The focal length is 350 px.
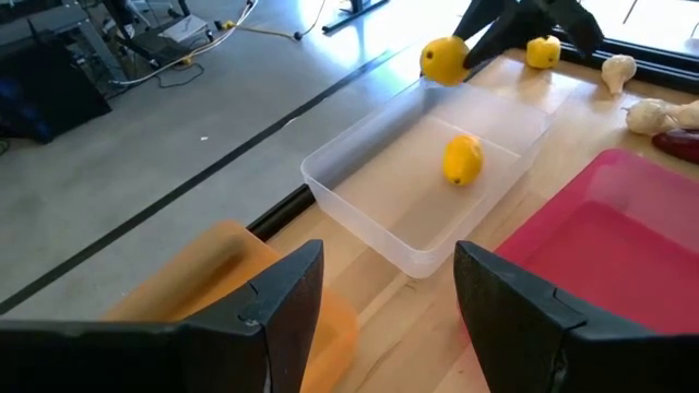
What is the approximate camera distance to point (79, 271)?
150.8 centimetres

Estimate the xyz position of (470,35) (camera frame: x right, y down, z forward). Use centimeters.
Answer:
(12.7, -17.7, 38.0)

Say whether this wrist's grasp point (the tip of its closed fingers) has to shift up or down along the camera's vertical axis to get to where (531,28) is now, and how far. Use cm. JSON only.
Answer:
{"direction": "up", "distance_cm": 18.2}

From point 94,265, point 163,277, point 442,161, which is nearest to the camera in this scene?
point 163,277

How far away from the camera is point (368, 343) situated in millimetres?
330

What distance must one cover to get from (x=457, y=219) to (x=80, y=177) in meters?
2.223

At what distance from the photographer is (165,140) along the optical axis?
204.8 cm

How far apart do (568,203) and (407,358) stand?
232 millimetres

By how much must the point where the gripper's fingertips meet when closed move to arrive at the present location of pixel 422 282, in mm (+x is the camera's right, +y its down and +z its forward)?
(61, 66, 254)

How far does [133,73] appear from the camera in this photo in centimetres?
261.1

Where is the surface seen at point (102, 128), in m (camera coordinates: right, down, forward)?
(-1.584, -0.451, 2.214)

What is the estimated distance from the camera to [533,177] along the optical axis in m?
0.440

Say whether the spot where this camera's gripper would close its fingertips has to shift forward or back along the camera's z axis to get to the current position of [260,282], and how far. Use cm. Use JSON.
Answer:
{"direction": "back", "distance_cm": 3.3}

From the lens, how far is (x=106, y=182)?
187.1 centimetres

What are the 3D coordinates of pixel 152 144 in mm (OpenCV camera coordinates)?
(-1162, -319, 2039)

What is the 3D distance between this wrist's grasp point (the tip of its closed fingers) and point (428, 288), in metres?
0.267

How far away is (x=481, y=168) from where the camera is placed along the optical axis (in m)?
0.426

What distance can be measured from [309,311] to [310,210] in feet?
1.167

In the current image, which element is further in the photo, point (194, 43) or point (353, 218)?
point (194, 43)

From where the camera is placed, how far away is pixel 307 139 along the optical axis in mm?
1904

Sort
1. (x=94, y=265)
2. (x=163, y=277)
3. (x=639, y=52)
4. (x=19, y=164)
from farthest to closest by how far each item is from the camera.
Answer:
(x=19, y=164), (x=94, y=265), (x=639, y=52), (x=163, y=277)

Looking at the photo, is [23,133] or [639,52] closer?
[639,52]

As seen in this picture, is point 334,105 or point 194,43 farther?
point 194,43

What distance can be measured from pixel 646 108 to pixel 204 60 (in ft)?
9.227

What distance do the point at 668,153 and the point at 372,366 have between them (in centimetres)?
44.7

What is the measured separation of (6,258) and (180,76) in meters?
1.511

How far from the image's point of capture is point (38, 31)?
6.736 ft
